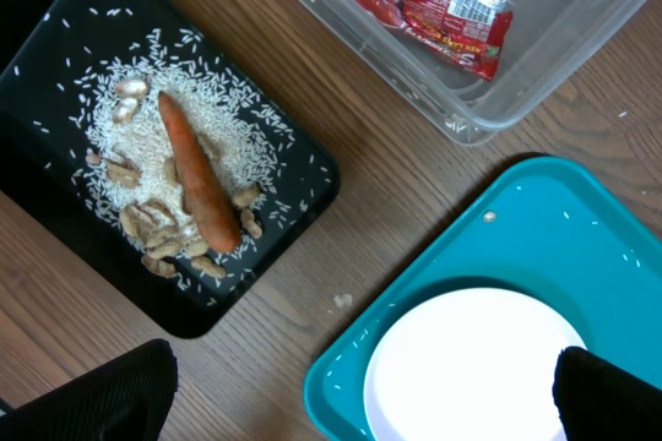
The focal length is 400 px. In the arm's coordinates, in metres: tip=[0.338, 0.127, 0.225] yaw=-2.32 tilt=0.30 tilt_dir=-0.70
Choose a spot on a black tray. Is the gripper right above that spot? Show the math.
Black tray: pixel (15, 147)
Going straight down, the gripper lands at: (369, 219)
Gap right in the image ≈ -0.286 m
Gap up in the image ≈ 0.056 m
Image right, in the arm's axes = (cos(yaw), sin(yaw)) = (cos(-2.32), sin(-2.32)) = (-0.681, -0.732)
Image up, in the arm's axes = (-sin(yaw), cos(yaw)) = (0.732, -0.681)
Move = gap right × image right + gap up × image up = -0.286 × (-0.681, -0.732) + 0.056 × (0.732, -0.681) = (0.236, 0.171) m
New position = tip + move = (0.338, 0.127) + (0.236, 0.171) = (0.574, 0.298) m
Length of the move = √(0.236² + 0.171²) = 0.291 m
Lined up (within 0.02 m)? 0.291 ≥ 0.02, so no
